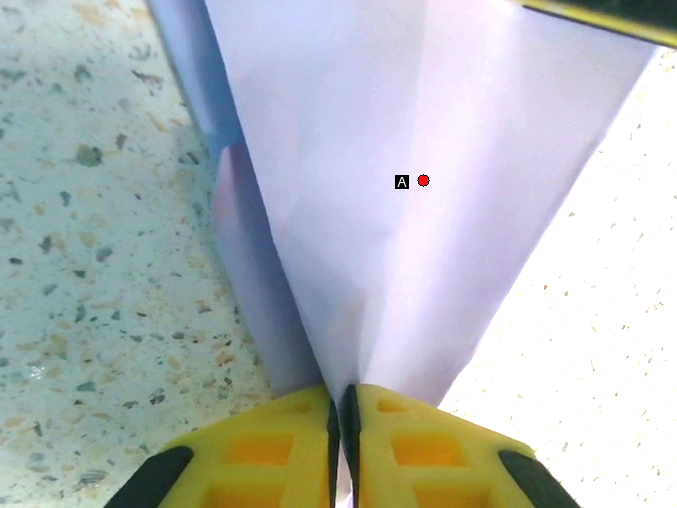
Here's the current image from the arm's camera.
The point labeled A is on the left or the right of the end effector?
Right.
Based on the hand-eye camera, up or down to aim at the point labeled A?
Up.
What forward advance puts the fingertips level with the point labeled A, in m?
About 0.02 m.
